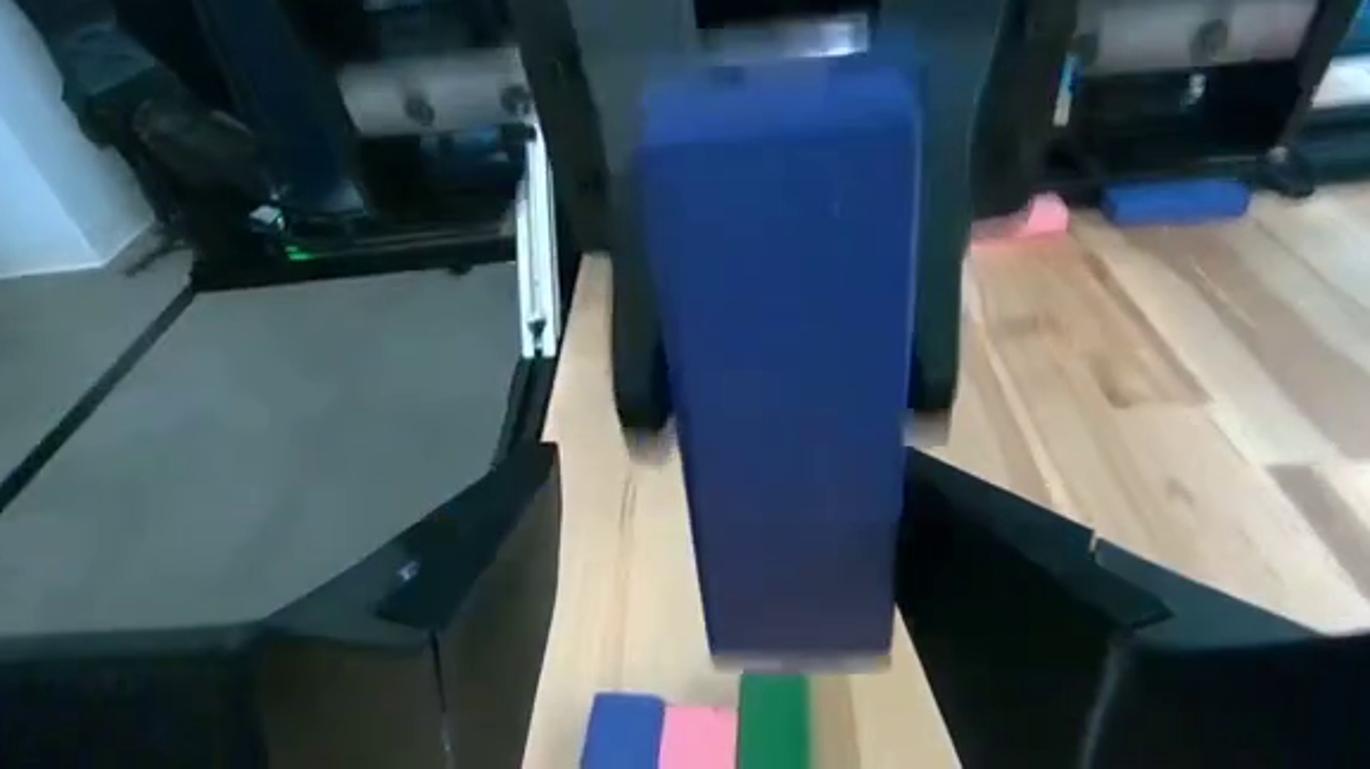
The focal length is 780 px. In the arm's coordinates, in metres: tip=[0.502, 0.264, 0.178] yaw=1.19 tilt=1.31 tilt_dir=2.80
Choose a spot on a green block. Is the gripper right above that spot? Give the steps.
Green block: pixel (772, 717)
Going straight down, the gripper lands: below the image
Error right in the image: about -0.001 m
Error up in the image: about 0.053 m
Image right, in the arm's axes = (cos(yaw), sin(yaw)) = (cos(1.19), sin(1.19)) = (0.372, 0.928)
Image up, in the arm's axes = (-sin(yaw), cos(yaw)) = (-0.928, 0.372)
Move = error right * image right + error up * image up = -0.001 * (0.372, 0.928) + 0.053 * (-0.928, 0.372) = (-0.050, 0.019) m
New position = tip + move = (0.502, 0.264) + (-0.050, 0.019) = (0.452, 0.283) m
Distance to move = sqrt((-0.050)^2 + 0.019^2) = 0.053 m
Lined up (within 0.02 m)? 0.053 >= 0.02, so no
